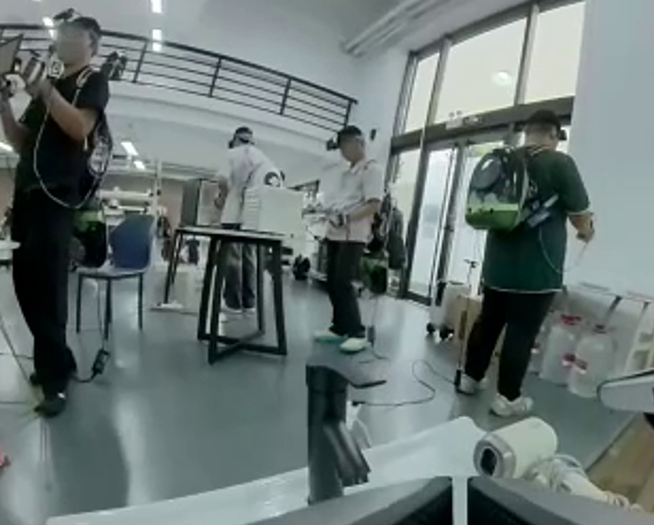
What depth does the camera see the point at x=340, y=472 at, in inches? Roughly 9.1 in.
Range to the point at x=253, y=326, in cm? Roughly 263.7 cm.
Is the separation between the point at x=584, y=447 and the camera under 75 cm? Nope.
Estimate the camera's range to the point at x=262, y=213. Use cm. Roughly 191.2 cm.
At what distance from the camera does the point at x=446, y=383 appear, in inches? Roughly 69.8 in.
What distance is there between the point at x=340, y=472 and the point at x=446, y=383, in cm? Roughly 178.6 cm.
